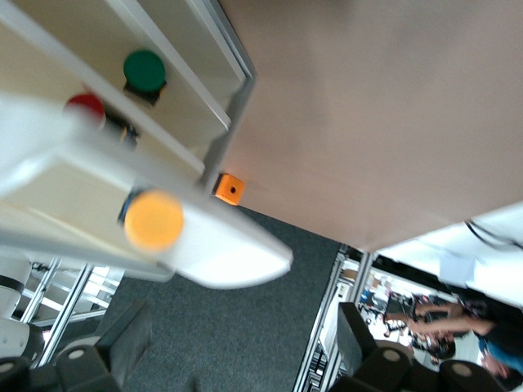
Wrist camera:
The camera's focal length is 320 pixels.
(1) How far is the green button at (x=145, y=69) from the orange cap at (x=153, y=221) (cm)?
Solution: Straight line: 17.7 cm.
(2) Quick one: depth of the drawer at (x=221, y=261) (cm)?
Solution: It's roughly 30.1 cm from the lens.
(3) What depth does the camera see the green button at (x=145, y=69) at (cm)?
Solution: Its depth is about 30.8 cm.
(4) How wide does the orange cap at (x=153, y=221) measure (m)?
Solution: Around 0.041 m, I'd say.
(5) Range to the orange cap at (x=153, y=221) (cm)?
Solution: Somewhere near 21.3 cm.
